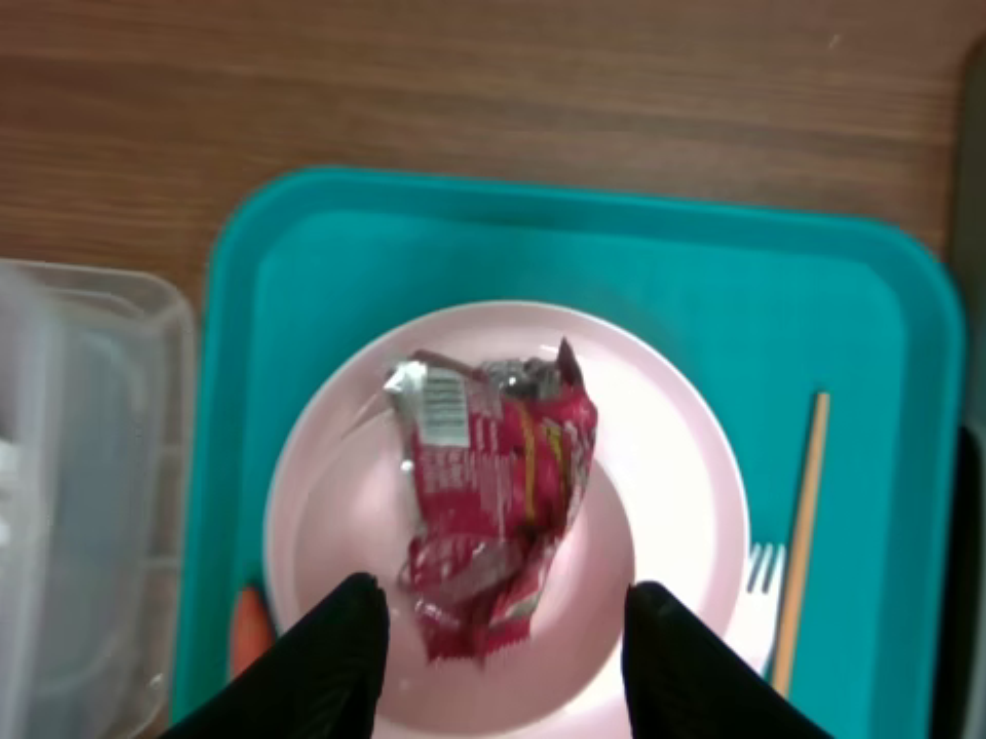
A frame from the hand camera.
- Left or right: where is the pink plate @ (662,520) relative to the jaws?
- The answer is right.
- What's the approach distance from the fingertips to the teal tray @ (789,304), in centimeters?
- Still 19.2 cm.
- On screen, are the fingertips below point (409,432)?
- Yes.
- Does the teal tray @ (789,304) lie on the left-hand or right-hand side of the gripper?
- The teal tray @ (789,304)? right.
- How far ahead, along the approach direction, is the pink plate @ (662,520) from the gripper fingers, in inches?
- 5.5 in along the approach axis.
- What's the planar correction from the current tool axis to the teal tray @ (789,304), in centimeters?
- It's 11.8 cm right and 2.5 cm down.
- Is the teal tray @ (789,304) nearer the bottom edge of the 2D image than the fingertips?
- No.
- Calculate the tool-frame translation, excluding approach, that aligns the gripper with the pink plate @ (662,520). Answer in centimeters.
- Shift 6.2 cm right and 9.7 cm down.
